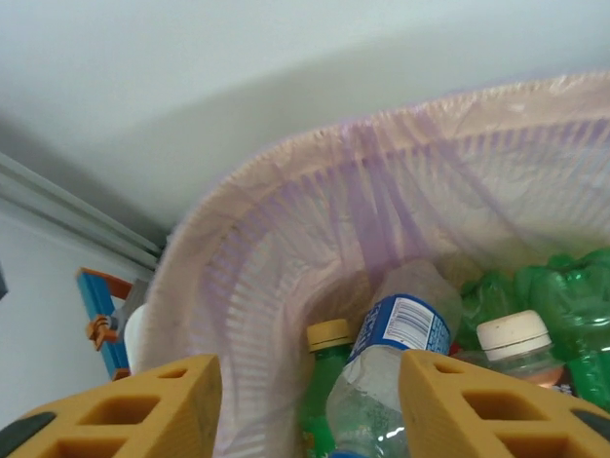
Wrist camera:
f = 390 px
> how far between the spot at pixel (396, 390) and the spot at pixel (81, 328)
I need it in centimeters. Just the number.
36.0
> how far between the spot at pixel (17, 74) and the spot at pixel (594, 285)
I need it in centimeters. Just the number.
44.7
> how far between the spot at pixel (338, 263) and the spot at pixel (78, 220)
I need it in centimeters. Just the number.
34.2
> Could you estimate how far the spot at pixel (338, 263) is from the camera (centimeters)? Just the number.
24.7
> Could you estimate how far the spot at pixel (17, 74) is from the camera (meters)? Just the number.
0.323
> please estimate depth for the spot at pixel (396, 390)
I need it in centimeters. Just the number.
19.9
